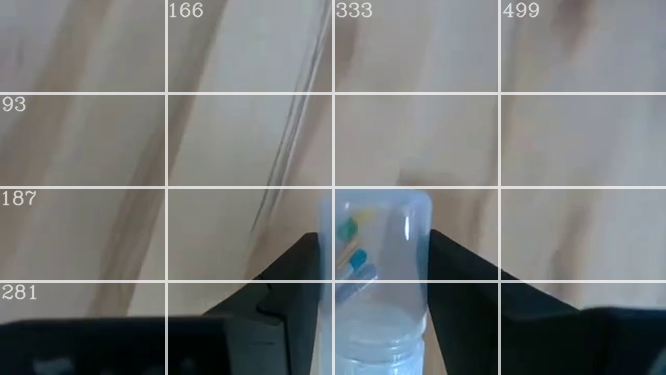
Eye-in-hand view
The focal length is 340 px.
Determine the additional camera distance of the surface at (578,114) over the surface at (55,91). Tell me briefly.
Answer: Looks like 25 mm.
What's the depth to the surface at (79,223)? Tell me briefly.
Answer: Approximately 124 mm.
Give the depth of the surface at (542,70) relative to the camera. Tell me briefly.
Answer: Roughly 154 mm.
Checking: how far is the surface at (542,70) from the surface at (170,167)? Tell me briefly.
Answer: It comes to 168 mm.
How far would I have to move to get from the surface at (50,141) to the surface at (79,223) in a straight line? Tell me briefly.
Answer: ~33 mm
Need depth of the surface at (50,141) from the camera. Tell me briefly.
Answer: About 126 mm.
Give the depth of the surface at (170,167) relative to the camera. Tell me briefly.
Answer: 130 mm, roughly.
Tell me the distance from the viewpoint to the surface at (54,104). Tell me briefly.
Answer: It's roughly 128 mm from the lens.
